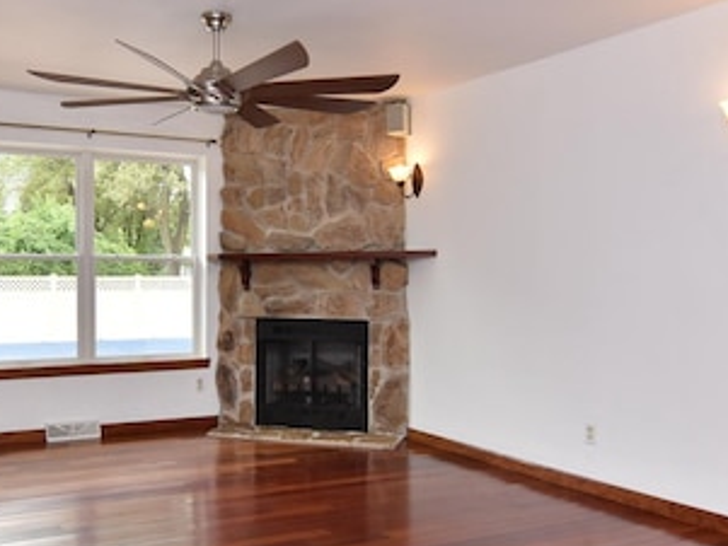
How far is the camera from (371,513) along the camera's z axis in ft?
14.0

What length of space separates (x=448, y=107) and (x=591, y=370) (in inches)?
82.3

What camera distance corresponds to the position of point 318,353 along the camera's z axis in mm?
6397

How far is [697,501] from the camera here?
437 cm

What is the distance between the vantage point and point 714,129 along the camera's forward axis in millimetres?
4324

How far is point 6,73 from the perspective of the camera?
508 cm

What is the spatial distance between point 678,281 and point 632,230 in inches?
14.8

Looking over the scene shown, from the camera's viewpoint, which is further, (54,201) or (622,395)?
(54,201)

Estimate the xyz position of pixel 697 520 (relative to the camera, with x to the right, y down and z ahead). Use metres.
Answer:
(1.59, 1.20, 4.35)

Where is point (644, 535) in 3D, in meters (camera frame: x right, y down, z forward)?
(1.28, 1.22, 4.13)

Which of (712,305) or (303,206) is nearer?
(712,305)

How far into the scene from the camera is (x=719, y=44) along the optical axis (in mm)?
4292

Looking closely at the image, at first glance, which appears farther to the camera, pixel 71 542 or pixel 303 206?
pixel 303 206

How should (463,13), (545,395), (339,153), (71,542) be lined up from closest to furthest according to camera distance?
(71,542) < (463,13) < (545,395) < (339,153)

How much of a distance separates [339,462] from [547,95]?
2.59 m

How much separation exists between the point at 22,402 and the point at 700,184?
14.4 feet

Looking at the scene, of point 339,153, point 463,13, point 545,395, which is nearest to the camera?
point 463,13

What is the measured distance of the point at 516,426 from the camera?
5413 mm

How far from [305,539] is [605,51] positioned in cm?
306

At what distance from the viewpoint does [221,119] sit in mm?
6362

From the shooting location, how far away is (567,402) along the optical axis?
5079 mm

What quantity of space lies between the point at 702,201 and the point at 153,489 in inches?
126

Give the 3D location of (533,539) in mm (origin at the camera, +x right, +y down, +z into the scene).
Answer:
(749, 1215, 3957)
